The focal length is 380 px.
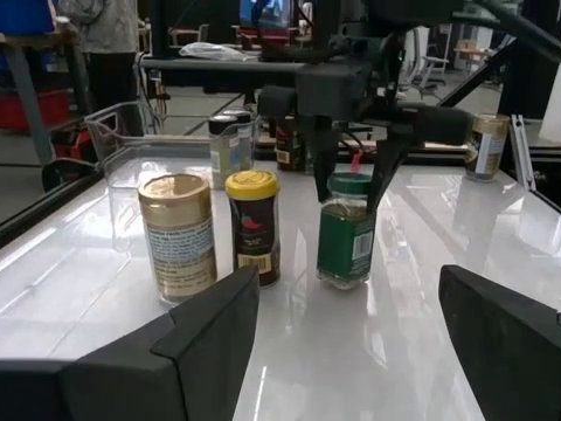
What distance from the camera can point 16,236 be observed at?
48.5cm

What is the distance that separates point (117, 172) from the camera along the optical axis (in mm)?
690

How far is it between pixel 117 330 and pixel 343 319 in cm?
19.6

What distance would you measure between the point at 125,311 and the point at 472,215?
45.9 centimetres

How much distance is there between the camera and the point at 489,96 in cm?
69.6

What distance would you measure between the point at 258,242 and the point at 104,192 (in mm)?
359

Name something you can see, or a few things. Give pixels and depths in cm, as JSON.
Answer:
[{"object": "yellow-lidded jar", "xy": [251, 226], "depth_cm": 35.1}, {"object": "tan-lidded jar", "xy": [177, 235], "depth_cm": 32.2}]

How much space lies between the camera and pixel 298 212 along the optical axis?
538 millimetres

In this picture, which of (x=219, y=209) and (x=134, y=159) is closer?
(x=219, y=209)

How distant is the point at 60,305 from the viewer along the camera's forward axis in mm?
370

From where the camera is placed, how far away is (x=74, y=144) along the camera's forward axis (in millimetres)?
2924

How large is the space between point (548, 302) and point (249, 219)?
30.3 centimetres

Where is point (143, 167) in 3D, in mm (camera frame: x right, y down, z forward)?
(-245, -76, 706)

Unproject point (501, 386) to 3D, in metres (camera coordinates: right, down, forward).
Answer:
(0.046, 0.036, 0.073)

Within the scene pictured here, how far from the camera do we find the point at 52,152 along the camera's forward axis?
2.968 m

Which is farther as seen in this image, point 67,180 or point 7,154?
point 7,154

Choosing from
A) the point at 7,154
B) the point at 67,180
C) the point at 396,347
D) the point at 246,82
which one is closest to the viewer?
the point at 396,347

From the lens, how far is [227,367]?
8.2 centimetres
